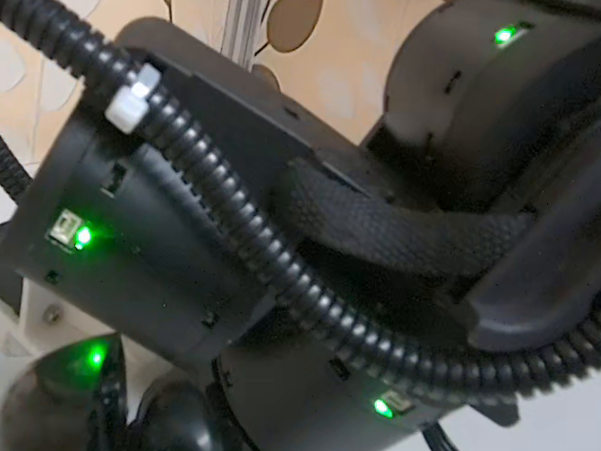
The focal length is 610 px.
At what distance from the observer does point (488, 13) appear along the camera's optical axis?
0.520 ft

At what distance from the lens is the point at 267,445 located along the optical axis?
0.573 ft

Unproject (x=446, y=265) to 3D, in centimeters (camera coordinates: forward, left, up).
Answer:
(13.5, -2.8, -0.8)

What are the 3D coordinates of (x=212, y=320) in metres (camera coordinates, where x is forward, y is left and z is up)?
(0.148, 0.022, -0.021)

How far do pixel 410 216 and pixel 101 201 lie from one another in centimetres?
6.6

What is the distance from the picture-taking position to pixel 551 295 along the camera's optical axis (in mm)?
133

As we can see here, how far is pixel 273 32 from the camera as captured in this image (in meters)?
0.862

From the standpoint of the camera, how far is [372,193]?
143 mm

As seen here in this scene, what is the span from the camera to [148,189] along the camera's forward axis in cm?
13.1

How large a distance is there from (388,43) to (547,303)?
68.4 cm

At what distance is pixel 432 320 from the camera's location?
0.465 ft

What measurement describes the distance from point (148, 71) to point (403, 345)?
0.242ft

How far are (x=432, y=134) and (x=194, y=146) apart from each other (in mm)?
64

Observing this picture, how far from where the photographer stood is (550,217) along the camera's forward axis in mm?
127

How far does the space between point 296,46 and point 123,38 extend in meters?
0.741

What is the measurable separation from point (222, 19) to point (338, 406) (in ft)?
2.497

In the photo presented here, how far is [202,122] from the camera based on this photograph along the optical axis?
13.4 centimetres

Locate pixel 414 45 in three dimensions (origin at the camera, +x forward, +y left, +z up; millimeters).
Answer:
(174, -29, 46)
